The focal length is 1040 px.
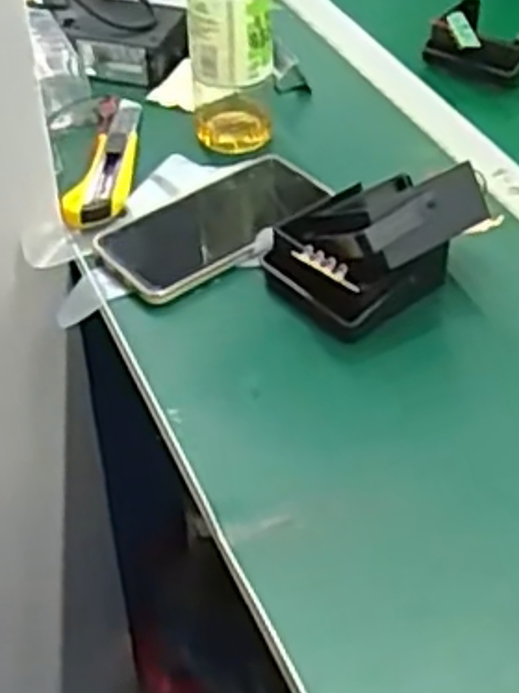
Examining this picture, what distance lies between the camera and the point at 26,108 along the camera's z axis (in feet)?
2.24

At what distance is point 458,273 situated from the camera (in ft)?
2.29

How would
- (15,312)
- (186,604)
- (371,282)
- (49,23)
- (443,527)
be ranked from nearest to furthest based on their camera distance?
(443,527) < (371,282) < (15,312) < (49,23) < (186,604)

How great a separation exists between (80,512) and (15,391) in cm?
14.8

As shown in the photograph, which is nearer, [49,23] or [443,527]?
[443,527]

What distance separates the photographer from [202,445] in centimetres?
61.2

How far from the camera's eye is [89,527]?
0.94m

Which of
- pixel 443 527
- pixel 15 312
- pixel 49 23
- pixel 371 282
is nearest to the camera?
pixel 443 527

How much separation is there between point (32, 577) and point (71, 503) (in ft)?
0.41

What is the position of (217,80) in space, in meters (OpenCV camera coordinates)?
(-0.031, -0.199, 0.770)

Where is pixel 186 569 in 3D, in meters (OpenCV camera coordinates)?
(-0.064, 0.197, 0.946)

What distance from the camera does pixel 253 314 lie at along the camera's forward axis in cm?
68.5

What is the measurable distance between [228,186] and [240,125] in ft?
0.20

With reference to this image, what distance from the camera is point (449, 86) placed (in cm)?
91.8

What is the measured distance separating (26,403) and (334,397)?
30.9 cm

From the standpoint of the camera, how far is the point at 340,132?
87.6 centimetres

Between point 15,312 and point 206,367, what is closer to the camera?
point 206,367

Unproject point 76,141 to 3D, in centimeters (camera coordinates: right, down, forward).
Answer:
(-14.4, -16.3, 82.4)

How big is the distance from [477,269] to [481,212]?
0.06m

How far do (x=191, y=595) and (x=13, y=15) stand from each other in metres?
0.55

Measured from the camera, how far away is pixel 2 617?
40.98 inches

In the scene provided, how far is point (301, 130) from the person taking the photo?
0.88 m

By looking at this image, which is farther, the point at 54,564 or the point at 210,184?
the point at 54,564
